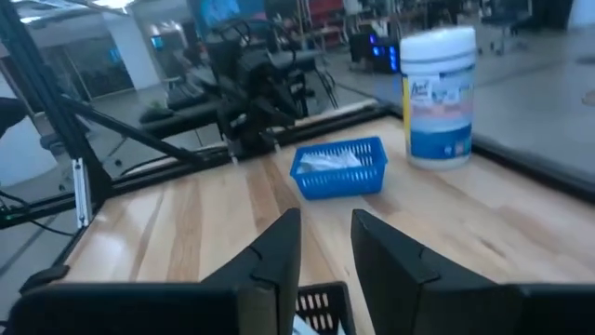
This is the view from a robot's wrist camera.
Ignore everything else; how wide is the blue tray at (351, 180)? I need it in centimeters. 14.5 centimeters
